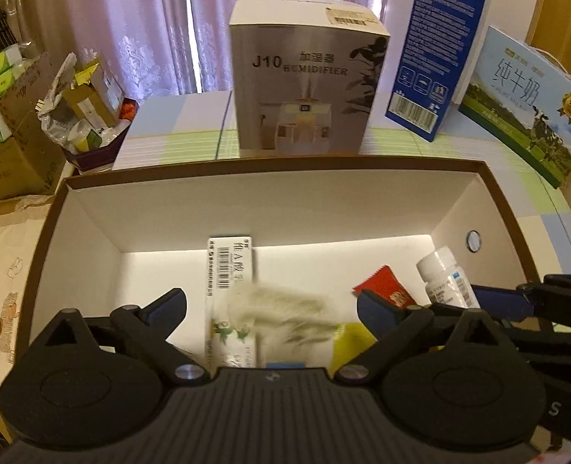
is the spot at pixel <183, 76> nearer to camera compared to the spot at pixel <37, 292> No
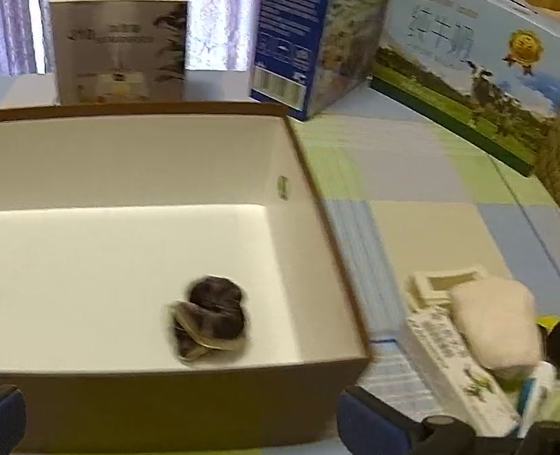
is the spot at pixel <204, 416> nearer to camera compared to the spot at pixel <200, 163> Yes
